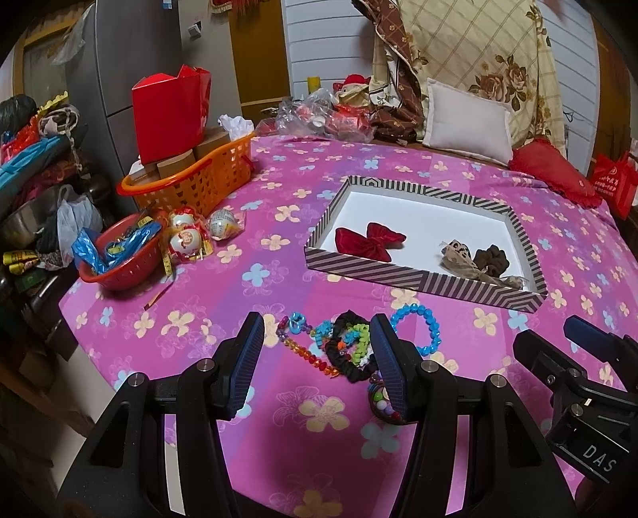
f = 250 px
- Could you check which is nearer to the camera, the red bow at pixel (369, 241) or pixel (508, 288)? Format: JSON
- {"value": "pixel (508, 288)"}
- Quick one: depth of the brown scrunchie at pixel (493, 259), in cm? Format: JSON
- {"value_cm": 25.6}
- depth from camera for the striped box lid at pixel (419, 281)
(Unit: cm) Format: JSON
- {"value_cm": 26.4}
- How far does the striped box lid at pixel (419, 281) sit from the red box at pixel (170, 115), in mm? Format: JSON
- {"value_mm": 472}
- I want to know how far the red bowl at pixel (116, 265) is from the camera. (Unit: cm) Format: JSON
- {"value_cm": 25.8}
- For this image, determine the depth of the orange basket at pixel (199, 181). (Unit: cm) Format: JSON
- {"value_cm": 40.6}
